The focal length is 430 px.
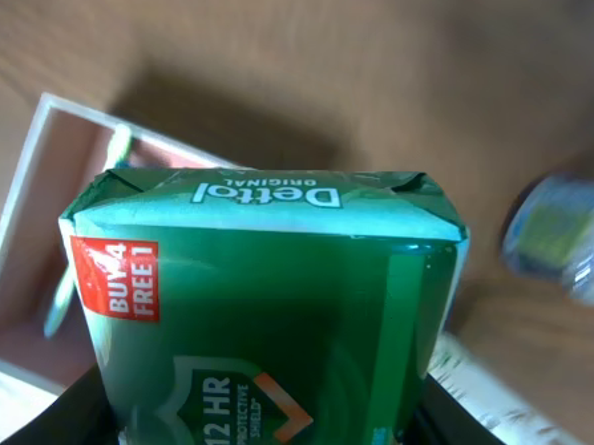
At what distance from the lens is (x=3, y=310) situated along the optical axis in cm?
30.5

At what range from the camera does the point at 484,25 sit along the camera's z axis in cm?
35.3

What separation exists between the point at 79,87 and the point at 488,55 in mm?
336

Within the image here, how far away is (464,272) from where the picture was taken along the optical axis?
1.238ft

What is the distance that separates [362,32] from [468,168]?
14.1cm

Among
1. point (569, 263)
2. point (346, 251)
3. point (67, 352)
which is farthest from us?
point (67, 352)

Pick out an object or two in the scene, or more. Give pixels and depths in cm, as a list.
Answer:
- green Dettol soap pack (262, 286): 5.6 cm
- bottle (584, 233): 28.1 cm
- container (13, 247): 28.6 cm

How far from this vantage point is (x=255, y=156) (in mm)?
359

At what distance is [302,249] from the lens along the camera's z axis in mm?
54

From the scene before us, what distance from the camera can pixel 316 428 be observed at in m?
0.065

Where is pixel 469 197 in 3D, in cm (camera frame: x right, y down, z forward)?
(14.2, -2.1, 37.0)

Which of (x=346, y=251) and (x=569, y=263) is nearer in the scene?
(x=346, y=251)

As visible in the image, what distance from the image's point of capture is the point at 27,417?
38.0 centimetres

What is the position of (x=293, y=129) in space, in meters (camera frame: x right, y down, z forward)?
(-0.004, -0.077, 0.357)

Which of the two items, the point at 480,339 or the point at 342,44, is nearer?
the point at 342,44

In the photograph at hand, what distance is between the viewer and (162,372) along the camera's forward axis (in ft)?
0.199

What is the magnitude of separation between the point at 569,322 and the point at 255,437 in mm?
402

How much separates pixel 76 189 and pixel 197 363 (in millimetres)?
340
